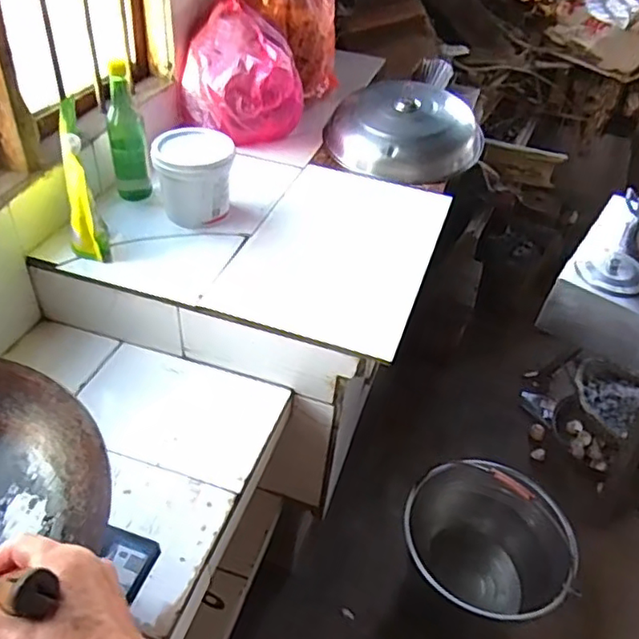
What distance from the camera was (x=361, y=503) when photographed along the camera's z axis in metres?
1.488

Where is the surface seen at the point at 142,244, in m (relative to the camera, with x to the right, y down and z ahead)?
(-0.298, -0.125, 1.035)

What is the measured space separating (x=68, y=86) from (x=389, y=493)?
3.653 feet

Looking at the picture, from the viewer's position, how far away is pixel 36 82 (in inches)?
37.81

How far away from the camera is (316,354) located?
0.938 metres

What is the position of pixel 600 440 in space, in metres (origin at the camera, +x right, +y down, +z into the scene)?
(0.783, 0.337, 1.710)

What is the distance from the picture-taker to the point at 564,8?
2484 millimetres

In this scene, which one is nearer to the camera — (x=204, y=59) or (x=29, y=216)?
(x=29, y=216)

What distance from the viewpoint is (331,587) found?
1.448 meters

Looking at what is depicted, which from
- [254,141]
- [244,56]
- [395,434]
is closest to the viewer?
[244,56]

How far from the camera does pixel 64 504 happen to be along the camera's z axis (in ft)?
1.889

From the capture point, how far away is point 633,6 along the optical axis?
7.918 feet

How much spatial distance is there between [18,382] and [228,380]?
418 millimetres

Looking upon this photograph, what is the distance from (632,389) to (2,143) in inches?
63.27

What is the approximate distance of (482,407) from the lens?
74.07 inches

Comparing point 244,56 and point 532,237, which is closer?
point 244,56

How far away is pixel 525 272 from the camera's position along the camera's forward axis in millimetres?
2036

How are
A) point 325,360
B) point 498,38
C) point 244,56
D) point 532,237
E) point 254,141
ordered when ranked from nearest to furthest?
1. point 325,360
2. point 244,56
3. point 254,141
4. point 532,237
5. point 498,38

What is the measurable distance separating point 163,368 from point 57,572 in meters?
0.666

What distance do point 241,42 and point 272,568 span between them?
1.064 meters

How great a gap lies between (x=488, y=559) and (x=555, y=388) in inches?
29.05

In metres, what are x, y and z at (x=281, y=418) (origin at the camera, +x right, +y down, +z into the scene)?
(-0.059, 0.155, 0.959)

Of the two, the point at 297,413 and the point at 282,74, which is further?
the point at 282,74
